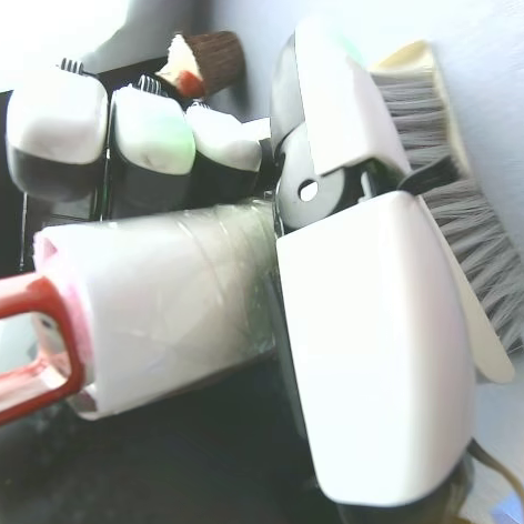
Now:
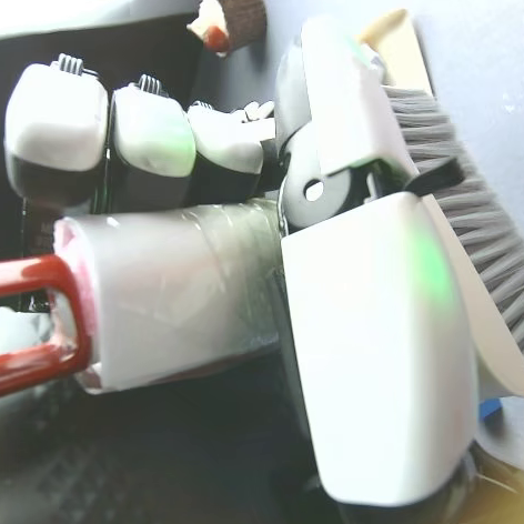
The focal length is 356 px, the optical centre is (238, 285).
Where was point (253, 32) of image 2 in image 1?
[231, 73]
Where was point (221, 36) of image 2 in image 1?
[194, 80]
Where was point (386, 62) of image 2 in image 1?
hidden
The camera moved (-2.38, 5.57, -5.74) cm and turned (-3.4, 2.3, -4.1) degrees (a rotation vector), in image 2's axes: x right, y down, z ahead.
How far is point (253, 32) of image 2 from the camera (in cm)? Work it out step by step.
Match in image 1: (231, 73)
Lens distortion: too large to triangulate
Estimated depth: about 41.5 cm
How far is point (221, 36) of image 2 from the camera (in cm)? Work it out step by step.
Match in image 1: (194, 80)
Lens distortion: too large to triangulate
Estimated depth: about 40.4 cm
